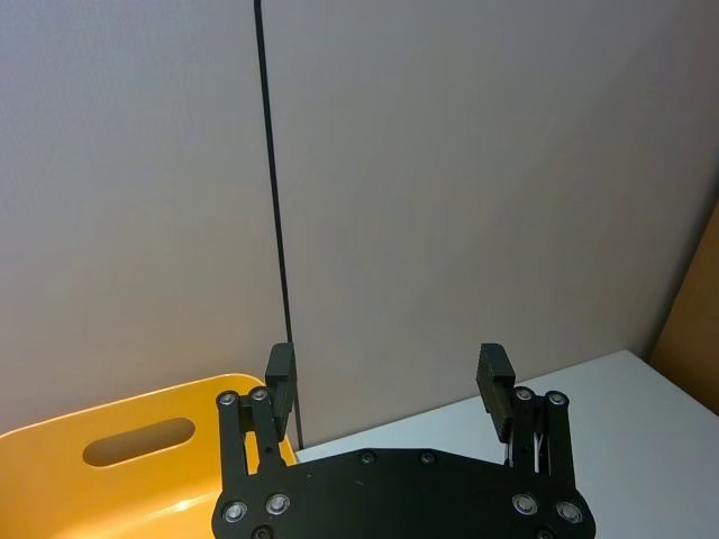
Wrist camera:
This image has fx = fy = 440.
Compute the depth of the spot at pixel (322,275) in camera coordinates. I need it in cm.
34.3 cm.
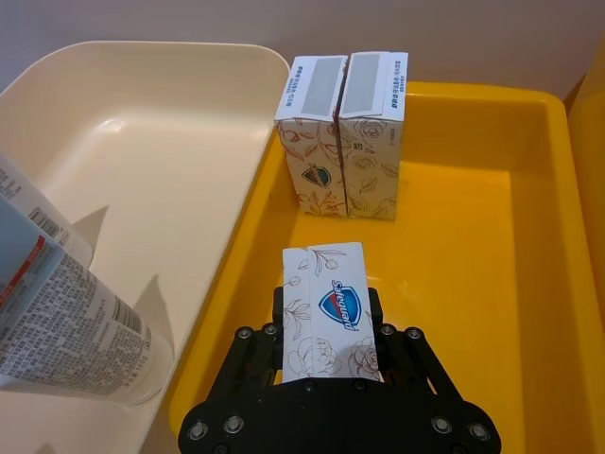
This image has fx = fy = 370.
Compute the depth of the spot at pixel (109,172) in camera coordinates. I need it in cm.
35.3 cm.
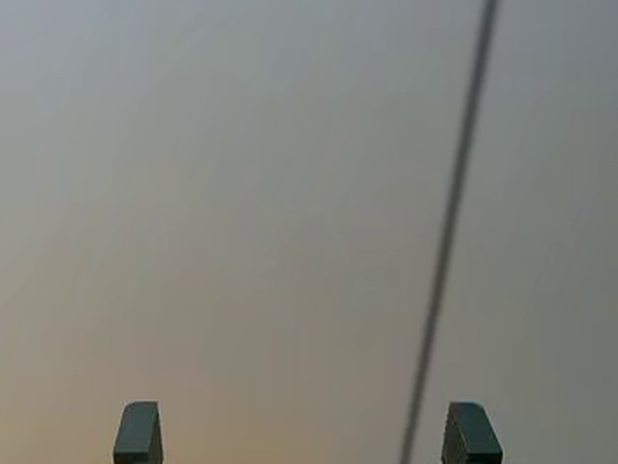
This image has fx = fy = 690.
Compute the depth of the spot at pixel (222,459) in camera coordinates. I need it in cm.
36.2 cm.
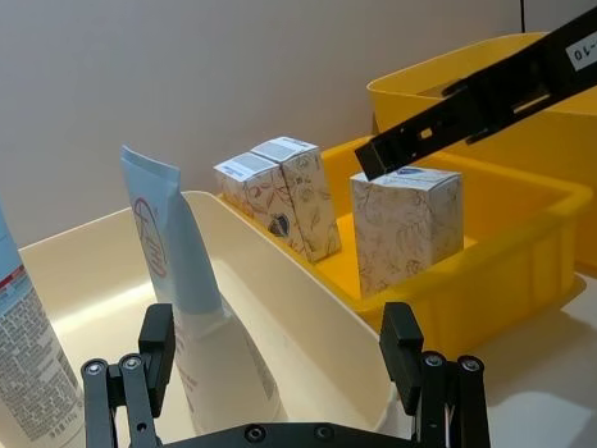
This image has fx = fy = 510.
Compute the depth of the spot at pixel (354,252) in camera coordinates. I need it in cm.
45.0 cm.
